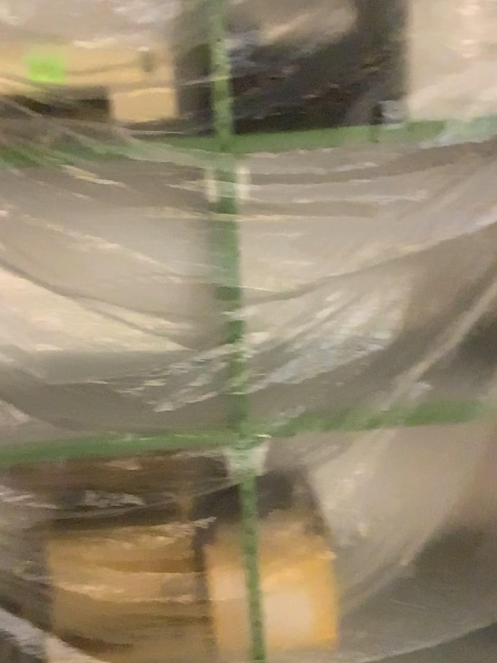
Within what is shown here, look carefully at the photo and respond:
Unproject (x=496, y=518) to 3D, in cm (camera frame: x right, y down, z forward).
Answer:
(59, 45, 188)

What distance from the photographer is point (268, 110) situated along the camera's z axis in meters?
1.68

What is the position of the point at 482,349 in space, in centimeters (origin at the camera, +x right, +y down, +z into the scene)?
(52, 4, 177)

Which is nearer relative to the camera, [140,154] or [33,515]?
[140,154]

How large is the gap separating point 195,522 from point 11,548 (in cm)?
43

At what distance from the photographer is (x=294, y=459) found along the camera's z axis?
1.81 meters

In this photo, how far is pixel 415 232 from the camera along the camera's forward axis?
5.39 ft

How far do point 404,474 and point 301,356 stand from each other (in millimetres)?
355

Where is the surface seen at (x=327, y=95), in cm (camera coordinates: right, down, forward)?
(17, -49, 165)

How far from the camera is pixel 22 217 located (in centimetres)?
158

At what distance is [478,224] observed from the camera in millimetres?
1654

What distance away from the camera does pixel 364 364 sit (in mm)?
1803

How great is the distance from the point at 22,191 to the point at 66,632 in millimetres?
1072

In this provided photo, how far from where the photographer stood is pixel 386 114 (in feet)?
5.51

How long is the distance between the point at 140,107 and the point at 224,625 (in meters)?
1.25

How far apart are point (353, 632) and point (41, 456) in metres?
0.90

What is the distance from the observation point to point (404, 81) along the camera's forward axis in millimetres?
1700

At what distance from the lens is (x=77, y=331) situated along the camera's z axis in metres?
1.68

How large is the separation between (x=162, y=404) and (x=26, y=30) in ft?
2.65

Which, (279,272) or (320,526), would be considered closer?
(279,272)
